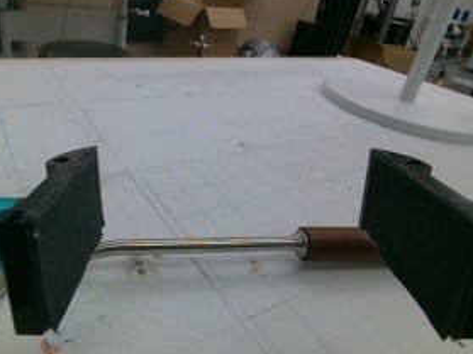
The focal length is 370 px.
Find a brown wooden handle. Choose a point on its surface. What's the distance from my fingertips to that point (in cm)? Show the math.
Where the fingertips would meet: pixel (228, 176), depth ≈ 11.4 cm
Brown wooden handle: pixel (339, 244), depth ≈ 18.4 cm
Forward = object depth − fingertip depth = 18.4 − 11.4 = 7.0 cm
Right of the fingertips ≈ 6.2 cm
Down from the fingertips ≈ 3.9 cm
Total distance = √(forward² + right² + down²) = √(7.0² + 6.2² + 3.9²) = 10.1 cm
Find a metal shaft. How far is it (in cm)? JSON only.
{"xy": [295, 243], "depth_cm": 18.4}
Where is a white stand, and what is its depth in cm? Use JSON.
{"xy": [434, 119], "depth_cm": 40.7}
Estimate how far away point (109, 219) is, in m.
0.20
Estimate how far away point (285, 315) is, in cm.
16.2
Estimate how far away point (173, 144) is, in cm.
29.3
